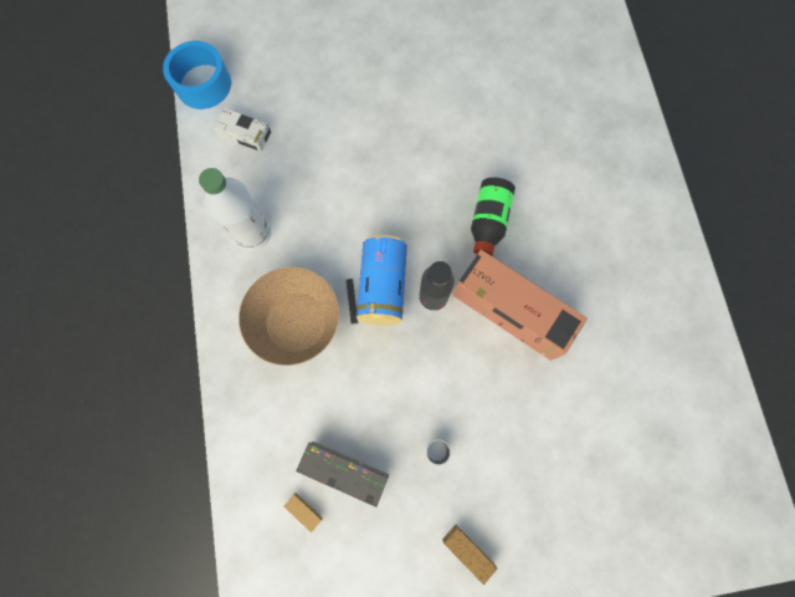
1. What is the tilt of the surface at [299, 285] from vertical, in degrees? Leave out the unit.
31
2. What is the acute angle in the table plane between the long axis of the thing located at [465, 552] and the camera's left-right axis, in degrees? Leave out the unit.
44
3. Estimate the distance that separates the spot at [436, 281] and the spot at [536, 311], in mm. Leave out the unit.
153
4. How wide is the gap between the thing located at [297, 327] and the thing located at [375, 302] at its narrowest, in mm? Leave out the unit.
26
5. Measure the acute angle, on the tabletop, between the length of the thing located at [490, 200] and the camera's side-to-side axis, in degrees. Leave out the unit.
76
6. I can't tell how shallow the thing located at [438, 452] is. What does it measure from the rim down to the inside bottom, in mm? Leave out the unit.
36
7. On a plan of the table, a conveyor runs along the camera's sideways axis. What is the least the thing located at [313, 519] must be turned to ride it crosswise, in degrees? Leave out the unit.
48
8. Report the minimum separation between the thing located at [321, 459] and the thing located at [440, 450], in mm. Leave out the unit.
57
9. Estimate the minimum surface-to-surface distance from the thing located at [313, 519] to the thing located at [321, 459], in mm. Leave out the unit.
32
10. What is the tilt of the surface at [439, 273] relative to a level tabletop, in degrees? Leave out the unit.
0
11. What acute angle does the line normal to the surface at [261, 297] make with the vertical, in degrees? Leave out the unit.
62
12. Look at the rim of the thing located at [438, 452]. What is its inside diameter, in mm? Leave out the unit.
31
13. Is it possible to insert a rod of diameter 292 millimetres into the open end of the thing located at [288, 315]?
nope
